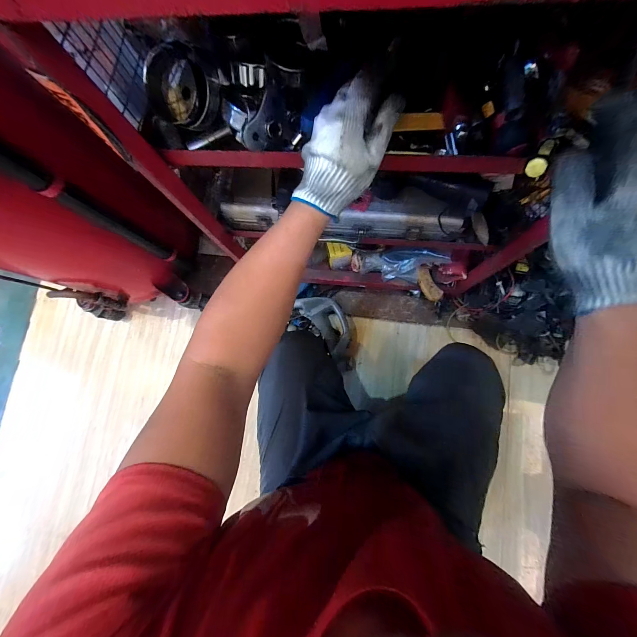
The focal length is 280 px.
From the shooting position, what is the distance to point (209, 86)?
0.335 m

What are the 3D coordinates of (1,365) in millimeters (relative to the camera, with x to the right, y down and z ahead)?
(-1117, 166, 990)

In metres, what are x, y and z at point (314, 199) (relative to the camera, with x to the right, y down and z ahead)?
(-0.005, -0.131, 0.310)

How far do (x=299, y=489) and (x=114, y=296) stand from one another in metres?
0.788

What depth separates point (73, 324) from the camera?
100.3cm

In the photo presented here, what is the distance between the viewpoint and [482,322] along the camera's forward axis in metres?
0.841

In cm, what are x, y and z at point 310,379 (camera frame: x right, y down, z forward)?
(-1.5, 12.1, 56.0)

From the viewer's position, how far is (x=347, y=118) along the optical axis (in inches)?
10.58

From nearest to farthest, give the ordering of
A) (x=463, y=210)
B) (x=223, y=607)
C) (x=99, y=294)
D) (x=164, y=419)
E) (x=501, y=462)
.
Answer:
(x=223, y=607) → (x=164, y=419) → (x=463, y=210) → (x=99, y=294) → (x=501, y=462)

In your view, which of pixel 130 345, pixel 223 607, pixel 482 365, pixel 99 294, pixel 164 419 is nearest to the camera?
pixel 223 607

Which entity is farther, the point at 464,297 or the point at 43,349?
the point at 43,349

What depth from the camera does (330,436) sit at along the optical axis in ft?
1.730

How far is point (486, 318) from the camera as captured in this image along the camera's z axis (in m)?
0.828

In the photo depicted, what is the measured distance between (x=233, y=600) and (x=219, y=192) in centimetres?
57.7

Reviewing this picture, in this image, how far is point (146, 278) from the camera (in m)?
0.860

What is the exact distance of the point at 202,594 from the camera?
0.176 meters

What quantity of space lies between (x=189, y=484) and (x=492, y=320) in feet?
2.817

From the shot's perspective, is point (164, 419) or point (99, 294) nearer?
point (164, 419)

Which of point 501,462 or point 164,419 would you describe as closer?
point 164,419

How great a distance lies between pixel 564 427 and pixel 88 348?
125.3 cm

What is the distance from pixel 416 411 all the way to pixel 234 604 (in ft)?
1.497

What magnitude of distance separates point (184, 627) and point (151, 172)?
0.456 m

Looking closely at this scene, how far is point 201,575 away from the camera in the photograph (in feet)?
0.614
